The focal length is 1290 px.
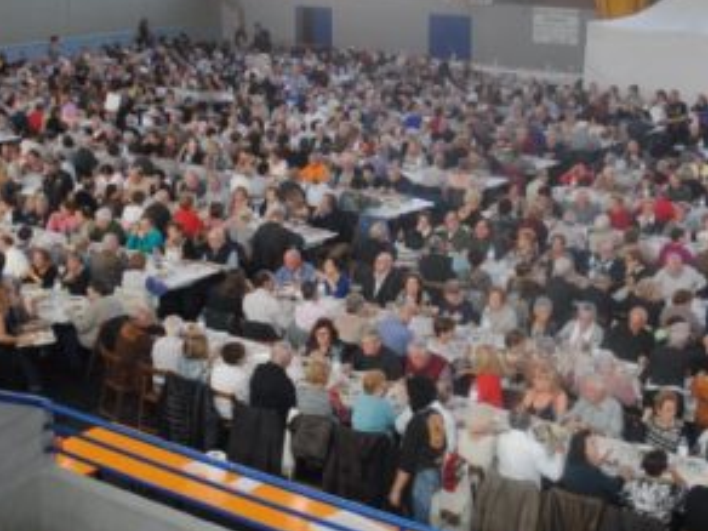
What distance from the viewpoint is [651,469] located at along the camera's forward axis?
25.8ft

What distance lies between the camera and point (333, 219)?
49.0 ft

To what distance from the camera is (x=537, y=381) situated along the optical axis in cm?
918

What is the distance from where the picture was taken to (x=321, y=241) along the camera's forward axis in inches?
564

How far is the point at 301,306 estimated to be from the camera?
11.4 m

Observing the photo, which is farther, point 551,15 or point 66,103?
point 551,15

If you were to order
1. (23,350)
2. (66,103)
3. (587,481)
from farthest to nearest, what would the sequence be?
1. (66,103)
2. (23,350)
3. (587,481)

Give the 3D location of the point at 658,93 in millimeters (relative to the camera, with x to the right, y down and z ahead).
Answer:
(5371, -3037, 22421)

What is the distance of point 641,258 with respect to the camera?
12420 mm

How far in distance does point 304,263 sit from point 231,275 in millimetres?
1331

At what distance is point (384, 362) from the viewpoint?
1016 cm

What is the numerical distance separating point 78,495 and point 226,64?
20048 mm

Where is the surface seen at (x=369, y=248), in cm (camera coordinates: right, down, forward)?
(17, -18, 1376)

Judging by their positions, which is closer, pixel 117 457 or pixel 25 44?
pixel 117 457

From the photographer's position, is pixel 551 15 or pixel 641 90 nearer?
pixel 641 90

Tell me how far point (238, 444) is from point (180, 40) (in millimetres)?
23092

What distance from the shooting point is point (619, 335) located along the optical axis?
35.3 feet

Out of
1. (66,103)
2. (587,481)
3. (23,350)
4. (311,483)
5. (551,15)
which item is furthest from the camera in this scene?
(551,15)

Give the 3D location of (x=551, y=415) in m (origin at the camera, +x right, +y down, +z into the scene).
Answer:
(1.39, 1.06, 9.08)

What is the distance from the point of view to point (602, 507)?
766cm

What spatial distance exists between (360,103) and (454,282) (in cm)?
1072

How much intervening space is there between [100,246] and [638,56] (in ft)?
43.8

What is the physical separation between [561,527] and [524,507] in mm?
252
